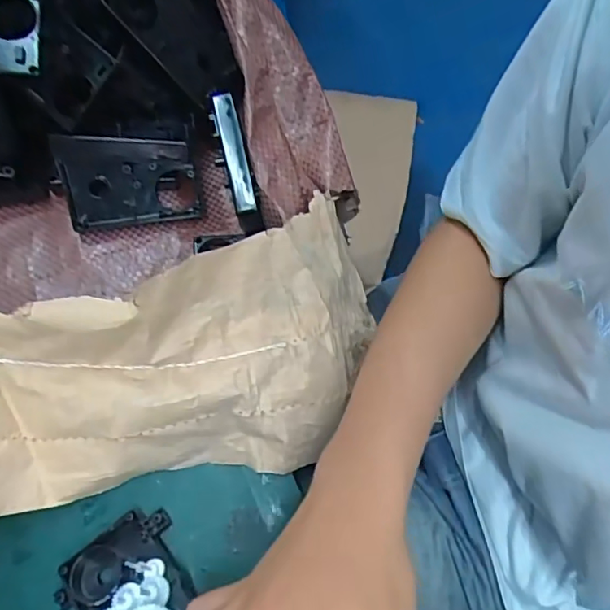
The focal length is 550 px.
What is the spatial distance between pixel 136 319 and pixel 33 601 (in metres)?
0.208

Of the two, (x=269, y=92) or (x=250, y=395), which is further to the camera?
(x=269, y=92)

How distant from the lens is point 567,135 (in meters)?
0.293

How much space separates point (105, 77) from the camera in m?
0.395

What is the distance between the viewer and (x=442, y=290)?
39.6cm

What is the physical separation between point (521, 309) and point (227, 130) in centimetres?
25.2

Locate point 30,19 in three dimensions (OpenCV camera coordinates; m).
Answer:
(-0.193, -0.200, 0.385)

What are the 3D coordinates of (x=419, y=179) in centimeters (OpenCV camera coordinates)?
(25.9, -28.5, 123.7)

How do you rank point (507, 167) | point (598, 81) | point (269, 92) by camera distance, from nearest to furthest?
point (598, 81), point (507, 167), point (269, 92)

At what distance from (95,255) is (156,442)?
16.5 cm

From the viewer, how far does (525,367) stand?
386 millimetres

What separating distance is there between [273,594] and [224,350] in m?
0.160

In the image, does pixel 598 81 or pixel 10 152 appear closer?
pixel 598 81

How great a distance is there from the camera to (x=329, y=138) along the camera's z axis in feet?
1.395

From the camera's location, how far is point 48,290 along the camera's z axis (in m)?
0.431

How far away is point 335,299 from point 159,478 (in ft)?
0.594

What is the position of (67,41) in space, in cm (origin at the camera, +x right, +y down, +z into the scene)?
(-16.8, -18.6, 38.6)

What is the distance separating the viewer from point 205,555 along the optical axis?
0.382 meters

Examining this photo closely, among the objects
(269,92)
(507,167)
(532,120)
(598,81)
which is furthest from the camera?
(269,92)

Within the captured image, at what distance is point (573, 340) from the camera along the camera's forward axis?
0.983ft

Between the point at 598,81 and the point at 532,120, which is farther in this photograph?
the point at 532,120

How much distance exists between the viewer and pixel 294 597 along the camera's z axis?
258 millimetres

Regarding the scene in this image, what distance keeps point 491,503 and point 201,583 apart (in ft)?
0.805
